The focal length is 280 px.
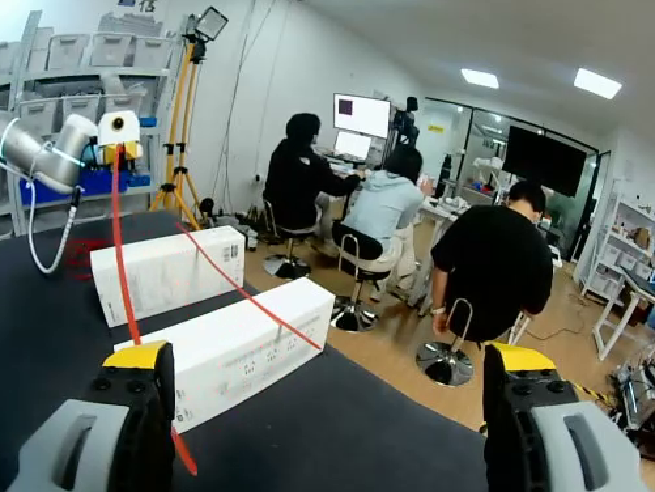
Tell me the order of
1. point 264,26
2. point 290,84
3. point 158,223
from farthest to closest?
point 290,84 > point 264,26 > point 158,223

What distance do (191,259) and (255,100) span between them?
2652 mm

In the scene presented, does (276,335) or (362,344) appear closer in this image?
(276,335)

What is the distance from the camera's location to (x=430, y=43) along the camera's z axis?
2.81 metres

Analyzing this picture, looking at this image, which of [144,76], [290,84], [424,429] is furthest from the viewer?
[290,84]

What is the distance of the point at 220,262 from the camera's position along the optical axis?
0.46 metres

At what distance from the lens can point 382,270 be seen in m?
1.45

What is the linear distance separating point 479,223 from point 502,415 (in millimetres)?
1088

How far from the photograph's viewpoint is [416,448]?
266 mm

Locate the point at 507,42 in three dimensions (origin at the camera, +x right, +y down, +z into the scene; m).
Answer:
(2.010, -2.206, 1.918)

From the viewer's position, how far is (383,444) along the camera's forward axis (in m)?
0.27

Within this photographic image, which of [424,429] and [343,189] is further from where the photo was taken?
[343,189]

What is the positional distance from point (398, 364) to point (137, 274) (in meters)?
1.41

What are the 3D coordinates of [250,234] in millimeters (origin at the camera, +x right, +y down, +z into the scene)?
(-660, -91, 2298)

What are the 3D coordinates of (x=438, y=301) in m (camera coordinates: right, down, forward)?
(0.505, 0.259, 1.172)

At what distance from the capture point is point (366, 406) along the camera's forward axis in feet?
1.07

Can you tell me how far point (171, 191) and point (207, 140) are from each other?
0.88 m

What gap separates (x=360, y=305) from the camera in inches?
74.32

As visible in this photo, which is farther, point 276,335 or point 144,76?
point 144,76

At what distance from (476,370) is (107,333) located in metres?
1.77

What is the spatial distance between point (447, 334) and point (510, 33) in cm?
295.6

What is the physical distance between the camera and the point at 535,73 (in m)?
2.30

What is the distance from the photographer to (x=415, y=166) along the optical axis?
146.7 cm
